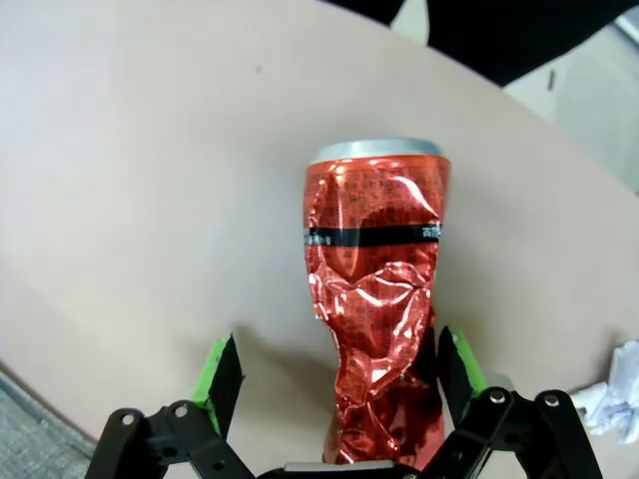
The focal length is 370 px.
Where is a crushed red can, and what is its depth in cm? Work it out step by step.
Pixel: (374, 300)
Opposite edges: (312, 301), (431, 303)
Apparent span = sqrt((431 - 312)**2 + (303 - 301)**2) = 119 px
Real span ~ 3.8 cm
Depth = focal length * real span / apparent span = 370 * 3.8 / 119 = 11.8 cm
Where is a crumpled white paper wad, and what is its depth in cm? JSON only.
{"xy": [614, 392], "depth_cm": 13.2}
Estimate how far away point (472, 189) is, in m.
0.15
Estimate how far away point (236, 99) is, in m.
0.15
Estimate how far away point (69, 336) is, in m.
0.17
